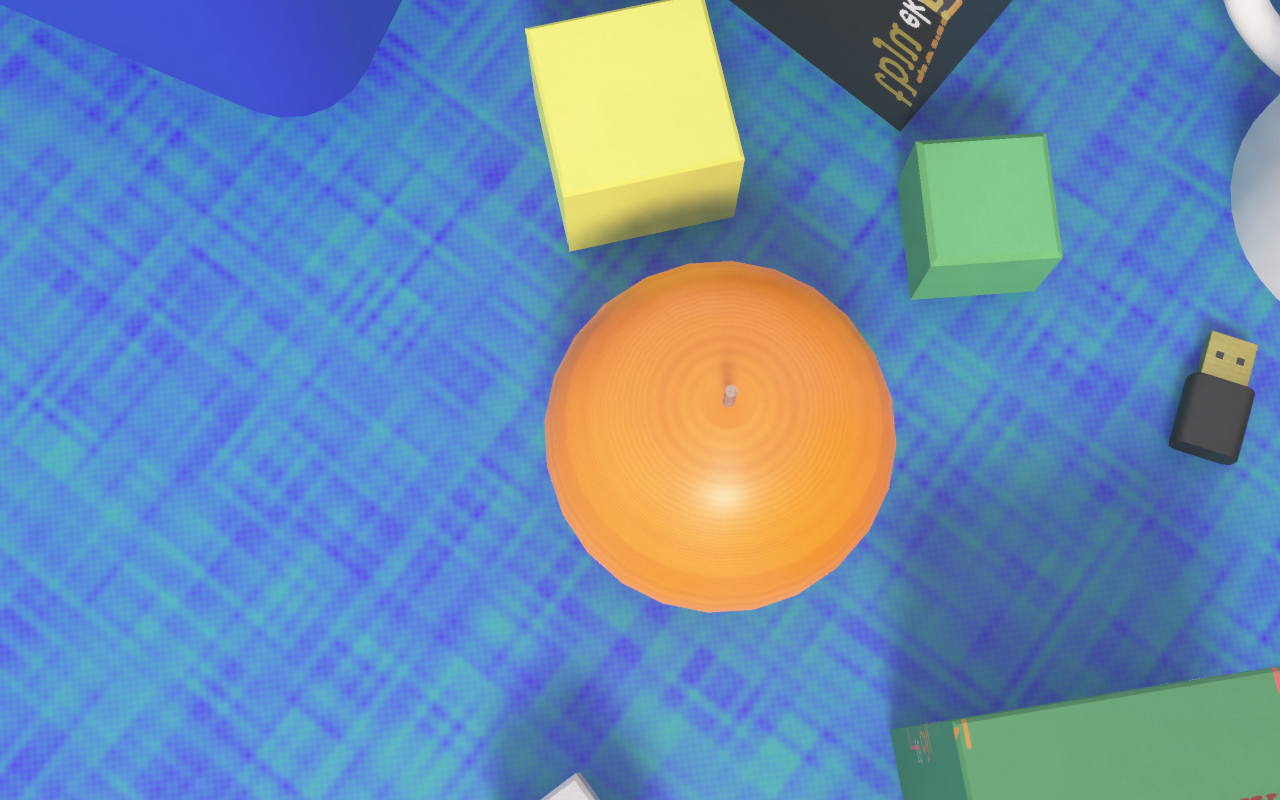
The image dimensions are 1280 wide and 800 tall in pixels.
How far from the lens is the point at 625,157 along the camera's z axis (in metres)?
0.384

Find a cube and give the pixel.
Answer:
(636, 121)

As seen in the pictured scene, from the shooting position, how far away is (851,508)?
13.85 inches

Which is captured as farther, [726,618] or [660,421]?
[726,618]

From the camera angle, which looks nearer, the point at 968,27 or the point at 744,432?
the point at 744,432

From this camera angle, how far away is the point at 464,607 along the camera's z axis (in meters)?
0.404

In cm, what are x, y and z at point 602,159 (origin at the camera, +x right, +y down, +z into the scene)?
(-0.9, -5.6, 38.3)

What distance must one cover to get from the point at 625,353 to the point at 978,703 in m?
0.129

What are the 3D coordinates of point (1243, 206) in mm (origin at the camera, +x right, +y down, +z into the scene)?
(152, -49, 419)

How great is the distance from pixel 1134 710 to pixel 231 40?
248mm

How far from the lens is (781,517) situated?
34.3cm

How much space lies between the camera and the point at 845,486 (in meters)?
0.348

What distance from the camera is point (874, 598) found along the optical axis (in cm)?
40.5

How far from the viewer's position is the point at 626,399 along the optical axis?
345 mm

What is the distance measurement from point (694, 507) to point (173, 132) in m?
0.184

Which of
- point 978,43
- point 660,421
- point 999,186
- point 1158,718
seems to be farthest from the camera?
point 978,43

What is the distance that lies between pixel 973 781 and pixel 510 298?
0.567 ft

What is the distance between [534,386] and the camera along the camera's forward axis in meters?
0.416
